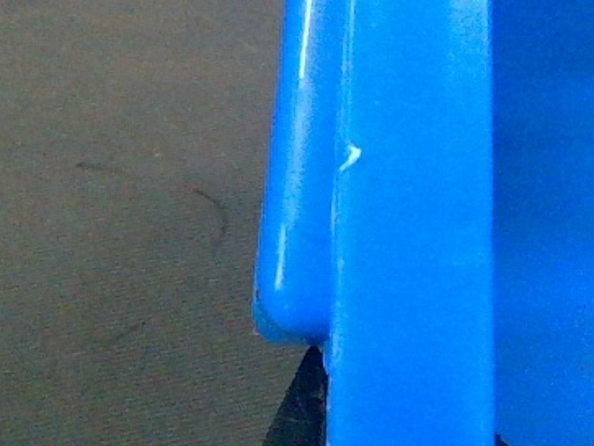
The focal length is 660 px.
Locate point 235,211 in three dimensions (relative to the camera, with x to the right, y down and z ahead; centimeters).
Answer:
(-3.3, -0.6, 35.3)

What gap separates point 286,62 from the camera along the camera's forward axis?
0.078m

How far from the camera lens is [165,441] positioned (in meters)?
0.284

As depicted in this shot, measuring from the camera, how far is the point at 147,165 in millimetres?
370

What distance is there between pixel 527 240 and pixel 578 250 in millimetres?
17

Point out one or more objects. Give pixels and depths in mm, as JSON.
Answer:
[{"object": "box", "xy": [408, 219], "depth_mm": 64}, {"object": "grey floor", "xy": [8, 185], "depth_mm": 358}]

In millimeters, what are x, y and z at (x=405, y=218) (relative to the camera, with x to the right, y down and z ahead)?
(10, 0, 64)

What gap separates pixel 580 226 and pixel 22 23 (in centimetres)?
37.1

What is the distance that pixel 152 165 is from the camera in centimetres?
37.0

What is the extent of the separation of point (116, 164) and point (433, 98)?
325mm

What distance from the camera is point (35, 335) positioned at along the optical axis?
308 millimetres

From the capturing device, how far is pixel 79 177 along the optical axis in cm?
36.3

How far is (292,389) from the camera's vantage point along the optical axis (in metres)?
0.080

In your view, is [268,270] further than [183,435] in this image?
No

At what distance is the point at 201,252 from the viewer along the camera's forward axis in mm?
339

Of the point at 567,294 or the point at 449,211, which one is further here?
the point at 567,294

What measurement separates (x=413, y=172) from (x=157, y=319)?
0.268 metres

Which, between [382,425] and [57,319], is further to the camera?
[57,319]
